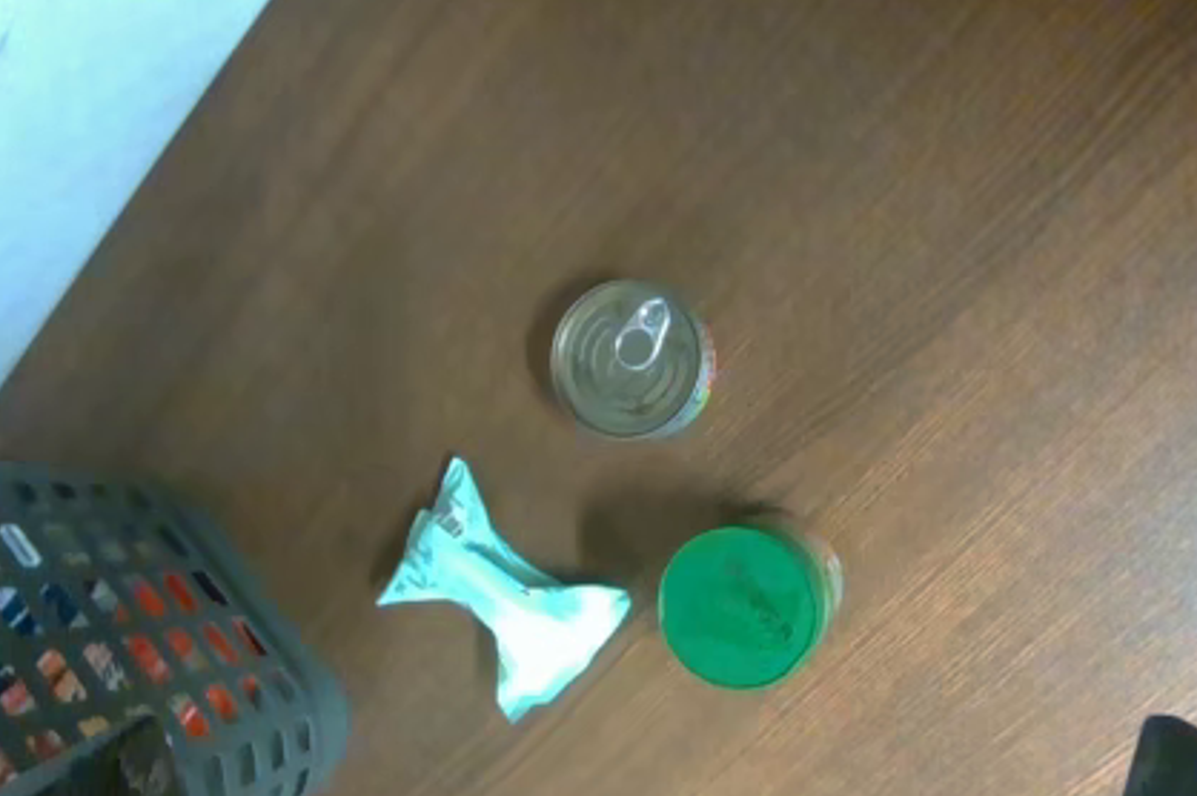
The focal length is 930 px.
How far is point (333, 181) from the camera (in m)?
0.53
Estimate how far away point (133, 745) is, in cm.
8.7
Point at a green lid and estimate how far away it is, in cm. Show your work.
Location: (740, 582)
Edge pixels: (660, 608), (826, 608)
Size in the image = 826 − 660 = 166 px
Actual size ≈ 6.7 cm
Distance = focal length × actual size ÷ size in the image = 930 × 6.7 ÷ 166 = 37.5 cm
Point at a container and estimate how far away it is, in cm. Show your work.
Location: (631, 342)
Edge pixels: (551, 360), (714, 360)
Size in the image = 714 − 551 = 163 px
Actual size ≈ 8.0 cm
Distance = focal length × actual size ÷ size in the image = 930 × 8.0 ÷ 163 = 45.6 cm
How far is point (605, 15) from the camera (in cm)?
48.4
